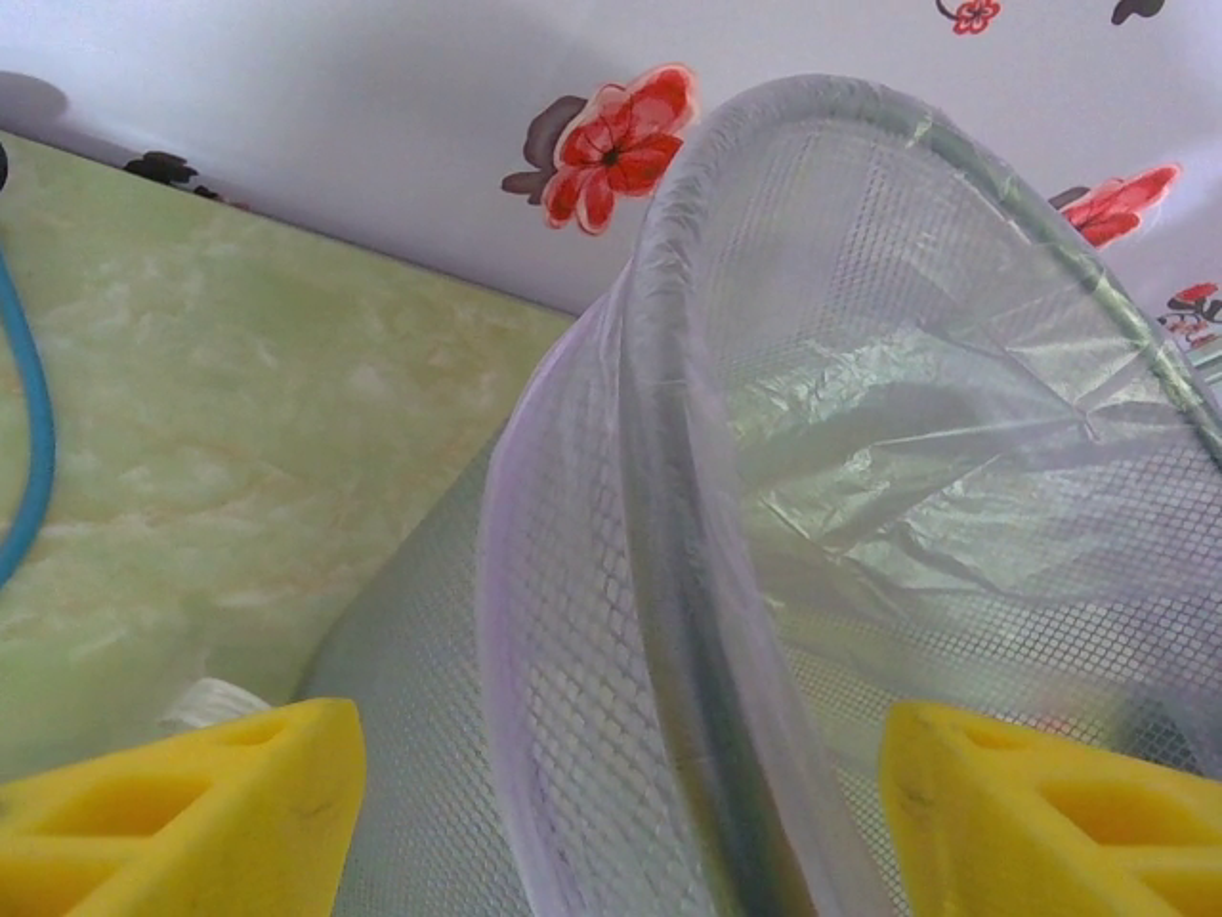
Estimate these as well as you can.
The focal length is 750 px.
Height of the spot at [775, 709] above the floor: 281 mm
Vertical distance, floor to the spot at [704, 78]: 172 mm
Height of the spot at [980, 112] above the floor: 235 mm
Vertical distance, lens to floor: 337 mm
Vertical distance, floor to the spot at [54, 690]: 0 mm
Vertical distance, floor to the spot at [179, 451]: 0 mm
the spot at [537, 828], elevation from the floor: 231 mm
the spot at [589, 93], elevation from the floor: 136 mm
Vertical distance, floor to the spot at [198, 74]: 58 mm
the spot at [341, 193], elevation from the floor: 19 mm
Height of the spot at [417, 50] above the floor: 116 mm
